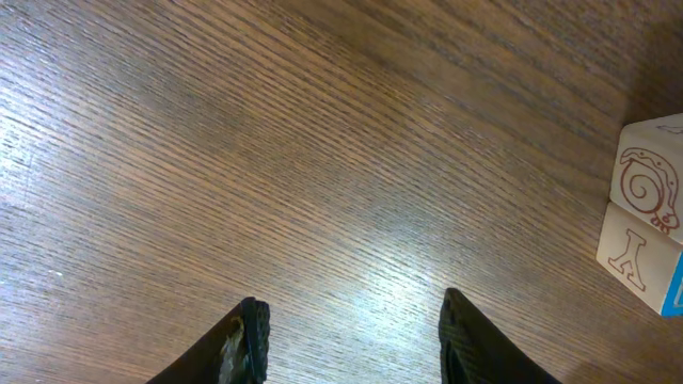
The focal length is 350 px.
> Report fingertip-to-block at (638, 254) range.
Roughly 10.8 cm
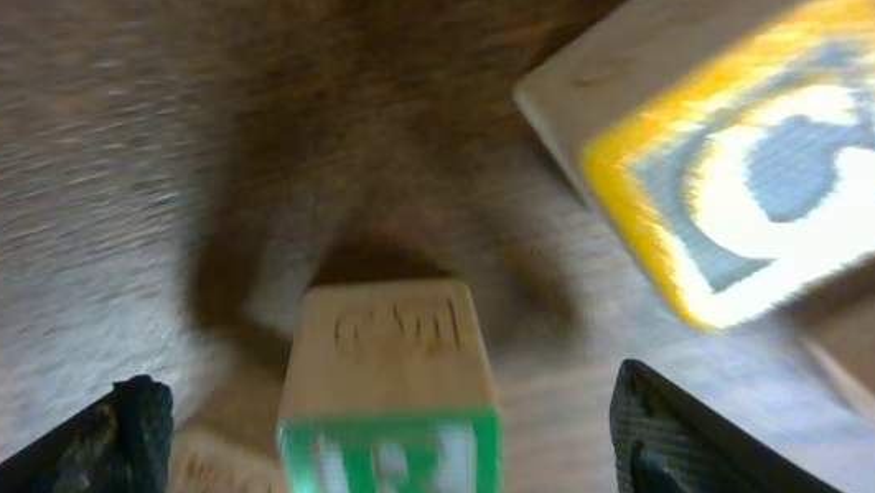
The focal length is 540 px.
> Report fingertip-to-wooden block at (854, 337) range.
Roughly 8.7 cm
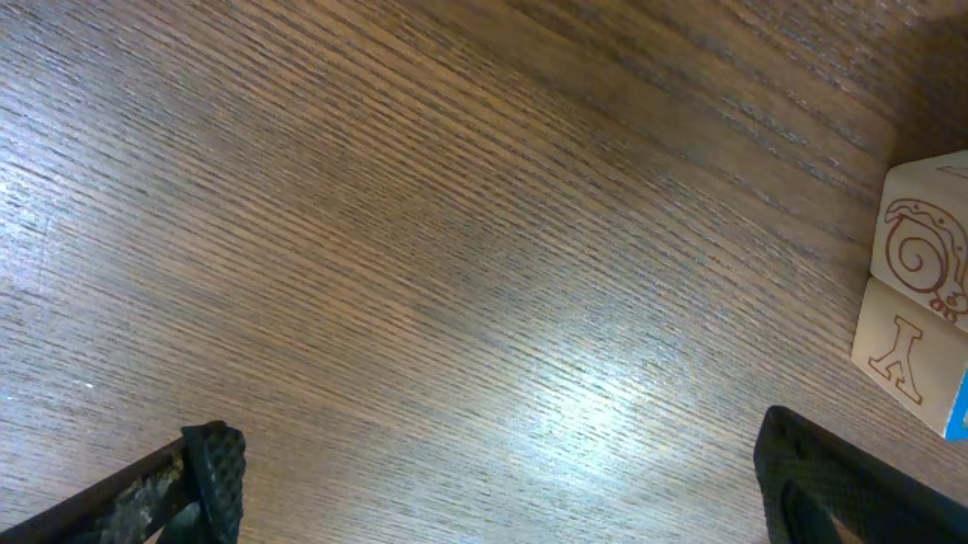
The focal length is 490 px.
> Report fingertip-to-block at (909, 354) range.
Roughly 10.9 cm
